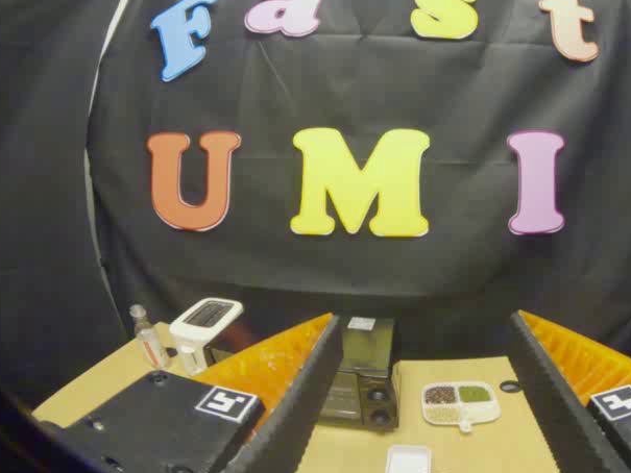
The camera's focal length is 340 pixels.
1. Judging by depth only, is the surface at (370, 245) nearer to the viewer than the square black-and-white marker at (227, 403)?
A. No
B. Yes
A.
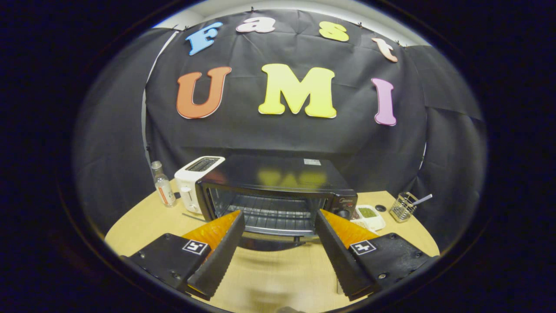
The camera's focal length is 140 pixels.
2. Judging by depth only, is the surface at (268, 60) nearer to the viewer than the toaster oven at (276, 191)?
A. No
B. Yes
A.
